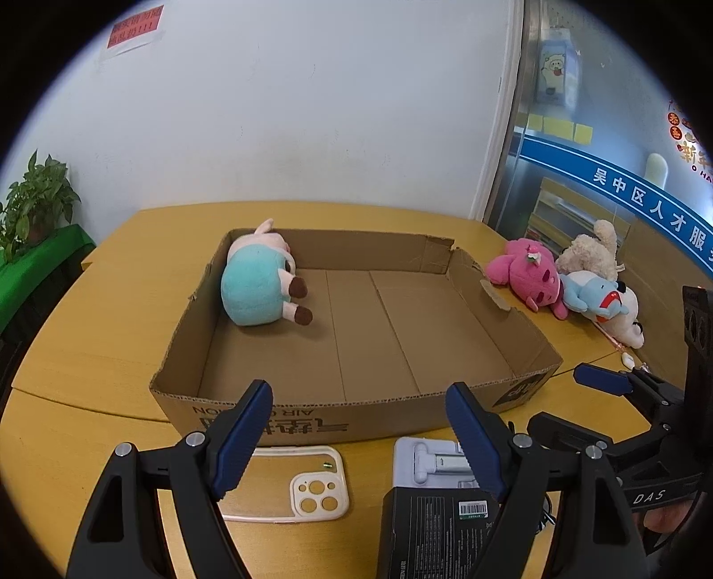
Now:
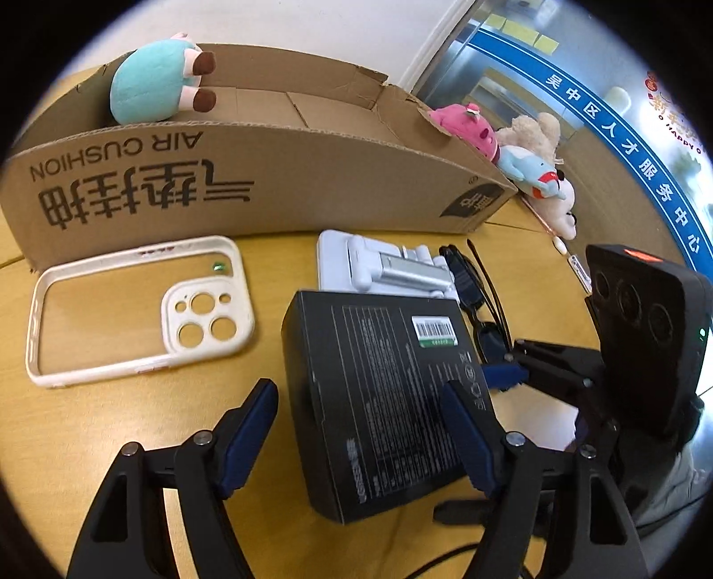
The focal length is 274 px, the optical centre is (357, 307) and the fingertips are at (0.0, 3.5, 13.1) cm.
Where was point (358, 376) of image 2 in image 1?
[417, 533]
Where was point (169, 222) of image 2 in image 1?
[293, 437]
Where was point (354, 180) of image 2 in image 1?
[417, 413]
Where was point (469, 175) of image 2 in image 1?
[507, 383]
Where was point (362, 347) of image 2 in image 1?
[423, 518]
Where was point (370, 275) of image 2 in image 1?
[426, 472]
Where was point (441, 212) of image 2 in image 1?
[493, 404]
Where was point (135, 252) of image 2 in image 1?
[270, 450]
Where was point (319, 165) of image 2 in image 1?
[391, 412]
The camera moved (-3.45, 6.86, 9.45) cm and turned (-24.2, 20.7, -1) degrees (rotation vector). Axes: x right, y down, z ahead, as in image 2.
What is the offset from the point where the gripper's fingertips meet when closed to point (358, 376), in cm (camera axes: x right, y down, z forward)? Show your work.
In image 1: (417, 533)
Lens distortion: too large to triangulate
Depth by eye ≈ 10.7 cm
Right of the camera = (x - centre x) · depth / focal length = (358 - 357) · 10.7 / 274 = 0.0 cm
Down from the camera = (y - centre y) · depth / focal length = (376 - 307) · 10.7 / 274 = 2.7 cm
Offset = (right, down, depth) - fingertips = (0.0, 2.7, 10.7) - (0.0, 3.5, 13.1) = (0.0, -0.8, -2.4) cm
Between the fingers? maybe
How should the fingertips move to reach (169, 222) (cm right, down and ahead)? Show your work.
In image 1: (293, 437)
Lens distortion: too large to triangulate
Depth by eye ≈ 12.1 cm
Right of the camera ≈ -10.5 cm
Down from the camera ≈ -4.8 cm
Offset = (right, down, depth) - fingertips = (-10.5, -4.8, 12.1) - (0.0, 3.5, 13.1) = (-10.5, -8.3, -1.0) cm
Between the fingers? no
